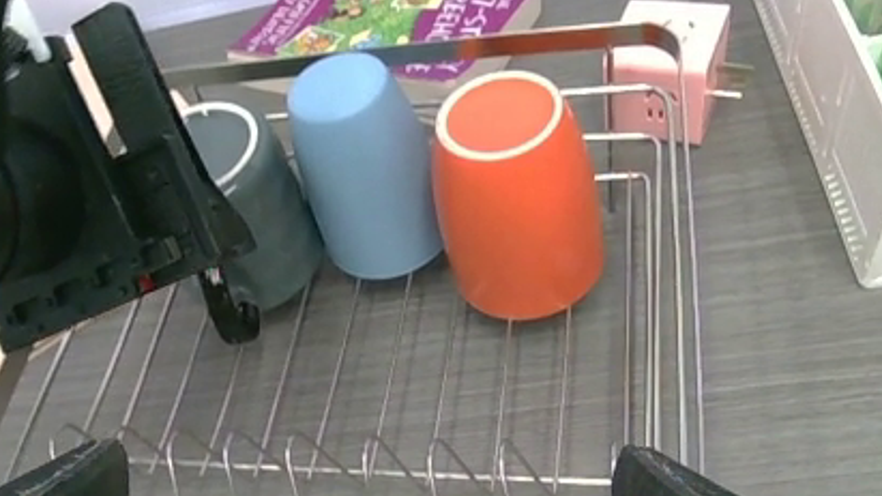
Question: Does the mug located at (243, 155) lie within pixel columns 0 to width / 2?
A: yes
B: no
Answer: A

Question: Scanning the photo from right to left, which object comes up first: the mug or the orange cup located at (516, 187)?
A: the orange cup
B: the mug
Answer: A

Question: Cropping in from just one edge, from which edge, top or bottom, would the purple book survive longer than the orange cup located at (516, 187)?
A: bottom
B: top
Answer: A

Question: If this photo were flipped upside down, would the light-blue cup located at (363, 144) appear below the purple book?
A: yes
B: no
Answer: B

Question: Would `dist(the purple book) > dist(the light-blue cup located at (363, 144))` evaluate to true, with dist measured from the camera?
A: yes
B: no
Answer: A

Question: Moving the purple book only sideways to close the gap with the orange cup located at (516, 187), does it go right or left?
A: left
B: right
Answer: B

